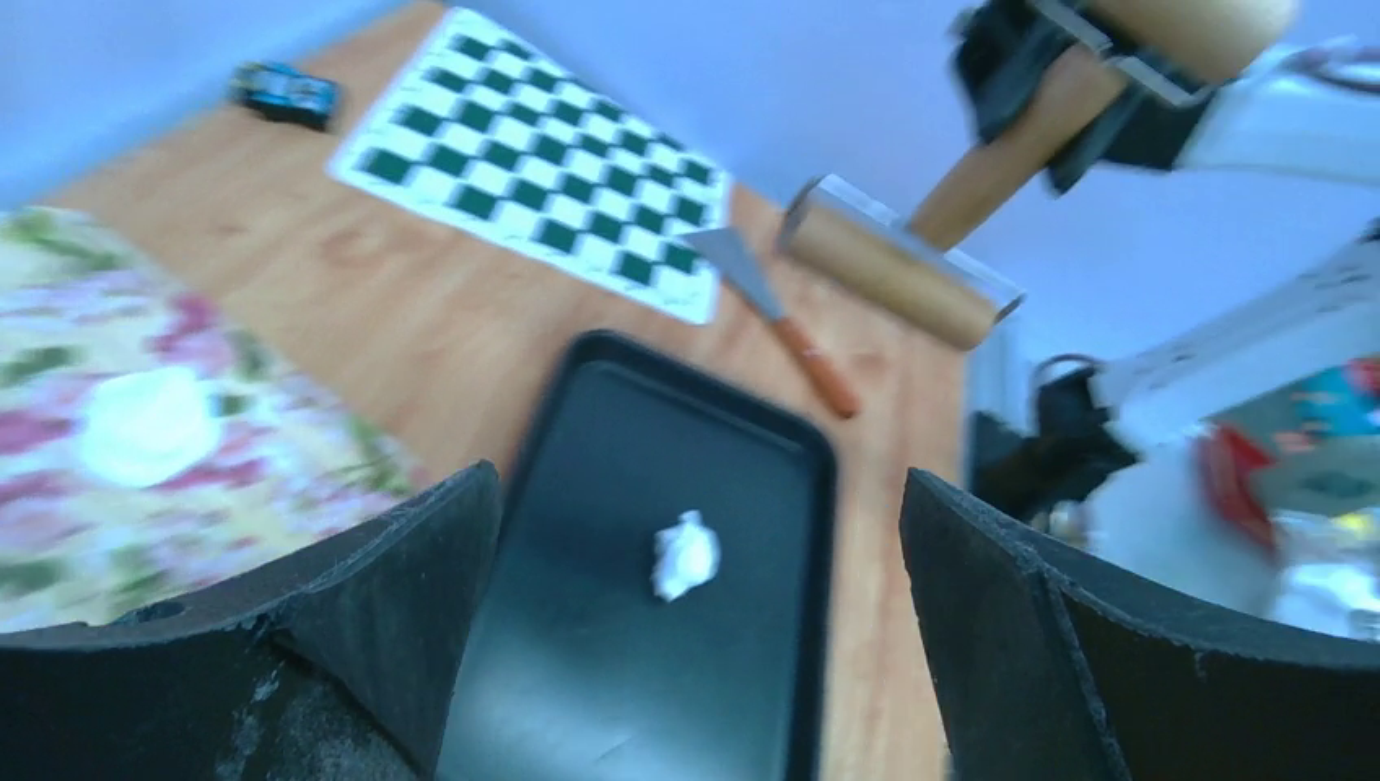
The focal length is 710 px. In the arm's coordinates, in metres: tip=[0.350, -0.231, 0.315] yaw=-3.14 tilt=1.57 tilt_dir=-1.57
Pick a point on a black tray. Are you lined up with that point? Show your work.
Black tray: at (620, 687)
Where the gripper would land if lowered straight down: (479, 761)
Gap right in the image ≈ 0.075 m
Gap up in the image ≈ 0.048 m
Image right, in the arm's axes = (cos(yaw), sin(yaw)) = (cos(-3.14), sin(-3.14)) = (-1.000, -0.002)
Image up, in the arm's axes = (-sin(yaw), cos(yaw)) = (0.002, -1.000)
Move = gap right × image right + gap up × image up = 0.075 × (-1.000, -0.002) + 0.048 × (0.002, -1.000) = (-0.075, -0.048) m
Target = tip + move = (0.350, -0.231) + (-0.075, -0.048) = (0.275, -0.279) m
Length of the move = √((-0.075)² + (-0.048)²) = 0.089 m
Lined up (within 0.02 m)? 0.089 ≥ 0.02, so no
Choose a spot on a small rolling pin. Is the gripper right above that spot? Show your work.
Small rolling pin: at (985, 179)
Where the gripper would land if lowered straight down: (479, 761)
Gap right in the image ≈ 0.122 m
Gap up in the image ≈ 0.170 m
Image right, in the arm's axes = (cos(yaw), sin(yaw)) = (cos(-3.14), sin(-3.14)) = (-1.000, -0.002)
Image up, in the arm's axes = (-sin(yaw), cos(yaw)) = (0.002, -1.000)
Move = gap right × image right + gap up × image up = 0.122 × (-1.000, -0.002) + 0.170 × (0.002, -1.000) = (-0.122, -0.170) m
Target = tip + move = (0.350, -0.231) + (-0.122, -0.170) = (0.228, -0.401) m
Length of the move = √((-0.122)² + (-0.170)²) = 0.209 m
Lined up (within 0.02 m)? 0.209 ≥ 0.02, so no
